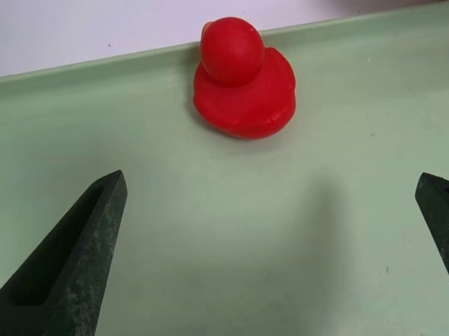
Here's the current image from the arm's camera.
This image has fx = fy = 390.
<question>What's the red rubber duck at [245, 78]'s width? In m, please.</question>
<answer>0.045 m, roughly.</answer>
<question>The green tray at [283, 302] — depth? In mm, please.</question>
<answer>The green tray at [283, 302] sits about 167 mm away.</answer>
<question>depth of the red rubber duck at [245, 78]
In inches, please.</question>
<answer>6.5 in, roughly.</answer>
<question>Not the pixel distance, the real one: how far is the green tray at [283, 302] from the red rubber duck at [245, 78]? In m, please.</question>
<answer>That's roughly 0.097 m.</answer>
